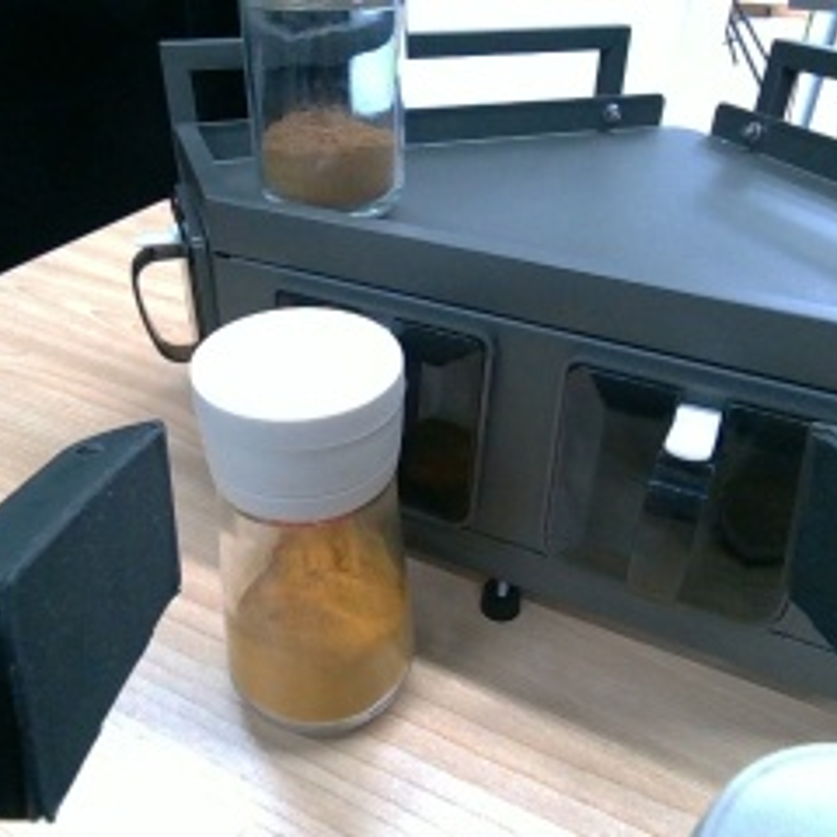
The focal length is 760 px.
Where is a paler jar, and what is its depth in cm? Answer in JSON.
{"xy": [298, 367], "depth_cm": 19.9}
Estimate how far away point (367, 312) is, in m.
0.26
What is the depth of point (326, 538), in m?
0.21
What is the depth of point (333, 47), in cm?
25.6
